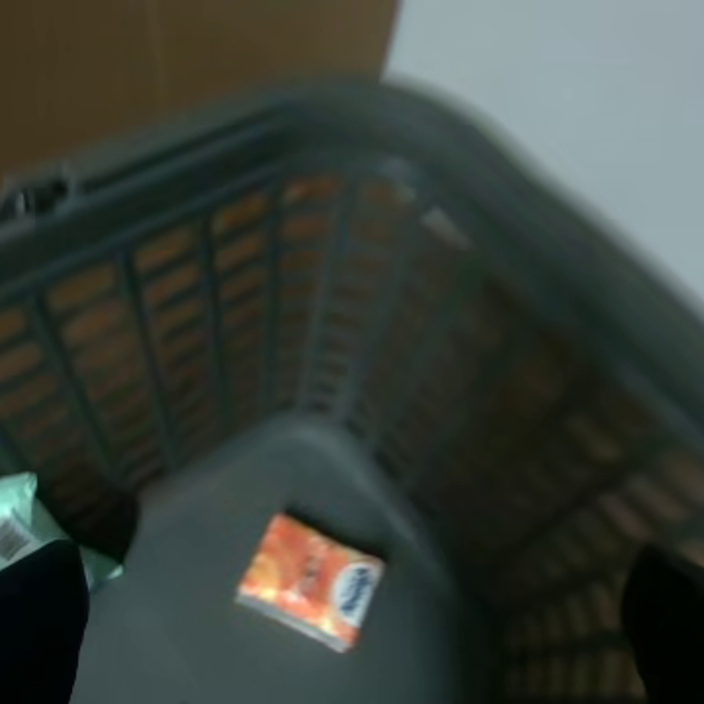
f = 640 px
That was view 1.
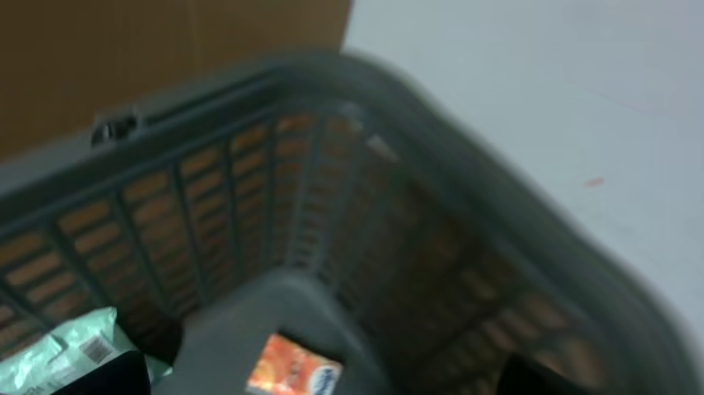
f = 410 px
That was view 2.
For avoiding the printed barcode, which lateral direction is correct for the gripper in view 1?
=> right
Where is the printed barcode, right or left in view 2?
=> left
